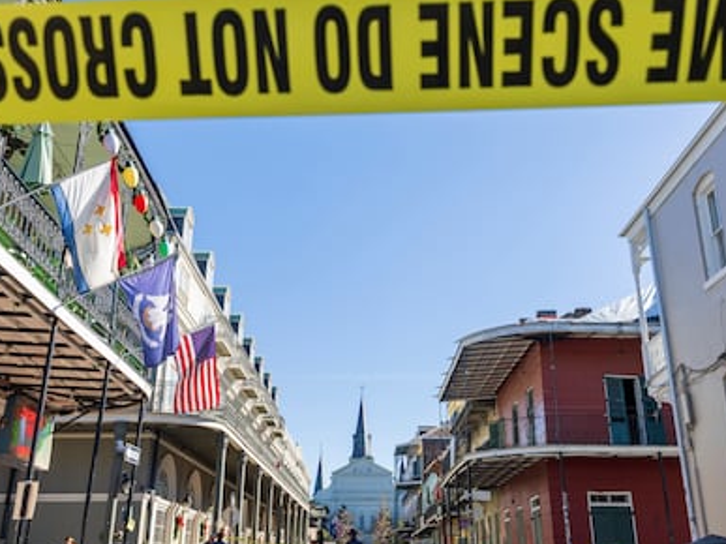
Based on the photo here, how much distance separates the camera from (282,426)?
51147 mm

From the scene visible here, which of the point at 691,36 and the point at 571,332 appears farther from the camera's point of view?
the point at 571,332

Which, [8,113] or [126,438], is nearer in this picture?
[8,113]

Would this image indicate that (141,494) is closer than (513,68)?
No

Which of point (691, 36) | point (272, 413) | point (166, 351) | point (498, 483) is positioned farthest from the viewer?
point (272, 413)

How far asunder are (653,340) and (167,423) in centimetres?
1347

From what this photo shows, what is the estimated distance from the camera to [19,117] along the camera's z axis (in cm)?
327

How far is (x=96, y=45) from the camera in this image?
10.5ft

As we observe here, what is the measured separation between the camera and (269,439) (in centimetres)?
4551

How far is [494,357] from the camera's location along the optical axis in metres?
26.6

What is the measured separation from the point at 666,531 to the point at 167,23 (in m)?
22.7

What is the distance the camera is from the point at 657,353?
613 inches

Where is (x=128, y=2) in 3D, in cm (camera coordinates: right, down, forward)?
(-97, -111, 320)

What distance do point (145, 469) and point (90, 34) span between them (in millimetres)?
21613

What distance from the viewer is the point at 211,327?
16.8 meters

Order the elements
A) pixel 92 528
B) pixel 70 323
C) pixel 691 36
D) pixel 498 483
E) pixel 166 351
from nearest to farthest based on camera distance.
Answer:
pixel 691 36, pixel 70 323, pixel 166 351, pixel 92 528, pixel 498 483

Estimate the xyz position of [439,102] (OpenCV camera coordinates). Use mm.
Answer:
(315, -696, 3145)

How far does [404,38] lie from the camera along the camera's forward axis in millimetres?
3111

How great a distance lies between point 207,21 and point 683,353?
40.4 feet

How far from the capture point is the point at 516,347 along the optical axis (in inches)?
1007

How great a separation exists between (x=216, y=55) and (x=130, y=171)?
11.1 meters

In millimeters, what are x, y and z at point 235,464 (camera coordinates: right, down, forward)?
(-5600, 8448, 34506)

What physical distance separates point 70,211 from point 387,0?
745 cm
